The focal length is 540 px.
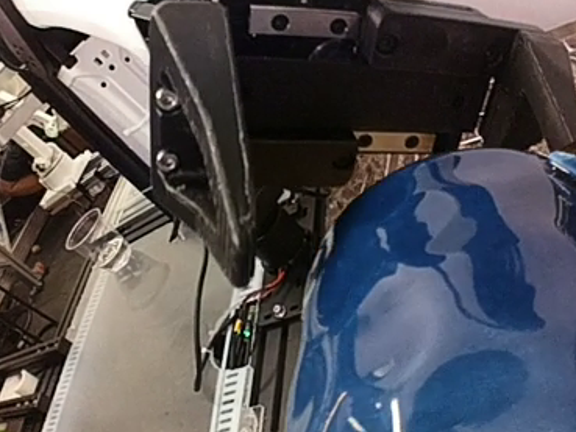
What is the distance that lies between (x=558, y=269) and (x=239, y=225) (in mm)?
62

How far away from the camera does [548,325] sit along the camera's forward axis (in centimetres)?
6.0

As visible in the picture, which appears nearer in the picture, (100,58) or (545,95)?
(545,95)

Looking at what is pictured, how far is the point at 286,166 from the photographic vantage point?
18.5 centimetres

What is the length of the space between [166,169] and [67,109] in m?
0.699

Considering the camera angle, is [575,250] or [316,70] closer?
[575,250]

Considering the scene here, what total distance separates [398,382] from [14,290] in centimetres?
372.2

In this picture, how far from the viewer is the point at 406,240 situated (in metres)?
0.086

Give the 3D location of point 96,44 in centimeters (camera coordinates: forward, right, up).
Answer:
(45.4, -17.8, 15.6)

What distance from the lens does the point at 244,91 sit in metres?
0.176

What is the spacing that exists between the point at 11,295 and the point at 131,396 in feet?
9.923

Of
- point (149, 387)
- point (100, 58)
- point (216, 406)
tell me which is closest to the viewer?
point (100, 58)

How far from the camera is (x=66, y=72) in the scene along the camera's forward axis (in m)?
0.456

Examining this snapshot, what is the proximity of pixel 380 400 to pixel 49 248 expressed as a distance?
396.7cm

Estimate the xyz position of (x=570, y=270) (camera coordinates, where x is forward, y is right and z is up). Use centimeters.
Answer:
(6.9, 4.0, -0.8)

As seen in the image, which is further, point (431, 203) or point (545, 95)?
point (545, 95)

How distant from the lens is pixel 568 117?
14.4 centimetres

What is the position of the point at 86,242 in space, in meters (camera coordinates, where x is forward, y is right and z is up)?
(0.850, -0.335, -0.046)

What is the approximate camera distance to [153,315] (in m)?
0.741

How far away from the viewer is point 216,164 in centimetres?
11.5

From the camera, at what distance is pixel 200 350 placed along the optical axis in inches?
24.65

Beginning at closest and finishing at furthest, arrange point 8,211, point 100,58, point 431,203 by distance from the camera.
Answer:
point 431,203 → point 100,58 → point 8,211

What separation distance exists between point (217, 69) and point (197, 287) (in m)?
0.611
